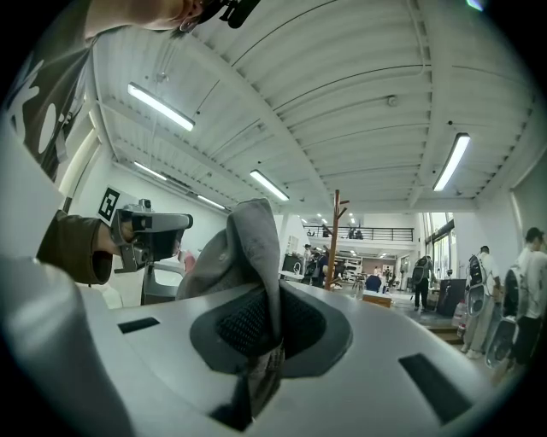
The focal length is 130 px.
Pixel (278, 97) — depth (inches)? 47.8 inches
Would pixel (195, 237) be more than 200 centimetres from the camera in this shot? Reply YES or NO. YES
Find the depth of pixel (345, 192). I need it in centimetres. 278.3 centimetres
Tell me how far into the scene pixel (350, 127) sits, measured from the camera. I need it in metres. 1.333 metres
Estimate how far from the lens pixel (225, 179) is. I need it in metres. 3.551 metres
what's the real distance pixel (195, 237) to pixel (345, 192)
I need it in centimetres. 558.6 centimetres
